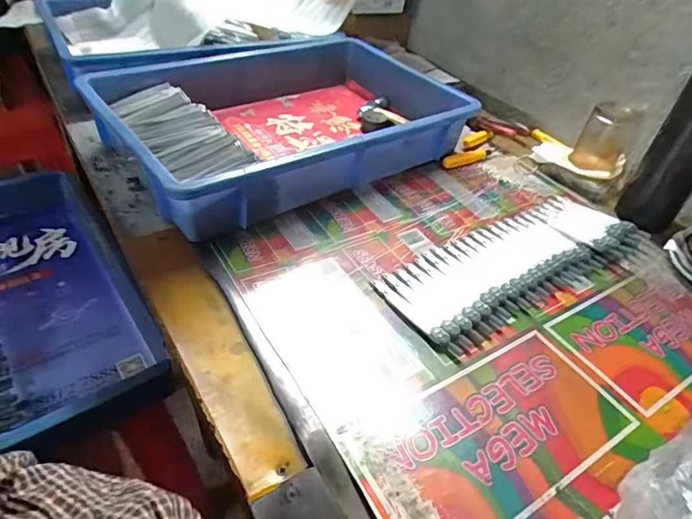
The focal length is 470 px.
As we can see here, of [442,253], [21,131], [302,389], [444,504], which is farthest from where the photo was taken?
[21,131]

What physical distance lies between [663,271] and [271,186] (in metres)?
0.43

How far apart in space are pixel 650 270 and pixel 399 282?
288 millimetres

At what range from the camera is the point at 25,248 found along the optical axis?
0.67 m

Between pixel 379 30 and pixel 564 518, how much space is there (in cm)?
77.0

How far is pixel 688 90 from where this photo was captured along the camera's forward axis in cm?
50.3

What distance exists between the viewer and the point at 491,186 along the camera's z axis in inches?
24.30

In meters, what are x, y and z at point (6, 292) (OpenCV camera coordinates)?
(-0.442, 0.042, 0.609)

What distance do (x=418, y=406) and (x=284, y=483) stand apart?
119mm

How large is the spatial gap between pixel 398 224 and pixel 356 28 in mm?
422

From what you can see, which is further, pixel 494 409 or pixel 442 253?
pixel 442 253

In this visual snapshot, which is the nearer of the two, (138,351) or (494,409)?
(494,409)

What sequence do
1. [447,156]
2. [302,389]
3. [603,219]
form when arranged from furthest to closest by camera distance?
[447,156] → [603,219] → [302,389]

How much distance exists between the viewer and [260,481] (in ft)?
1.01

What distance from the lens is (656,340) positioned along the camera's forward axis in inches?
17.50

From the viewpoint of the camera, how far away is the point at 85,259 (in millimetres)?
671

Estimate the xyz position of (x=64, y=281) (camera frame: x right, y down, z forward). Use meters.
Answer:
(-0.380, 0.029, 0.634)

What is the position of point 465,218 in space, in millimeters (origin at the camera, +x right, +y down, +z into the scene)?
(143, -49, 559)

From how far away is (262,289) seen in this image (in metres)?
0.44

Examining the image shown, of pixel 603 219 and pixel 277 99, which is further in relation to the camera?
pixel 277 99

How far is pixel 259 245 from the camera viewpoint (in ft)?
1.59

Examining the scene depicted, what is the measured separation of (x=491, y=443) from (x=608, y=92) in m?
0.52

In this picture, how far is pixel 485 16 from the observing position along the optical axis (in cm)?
76.4
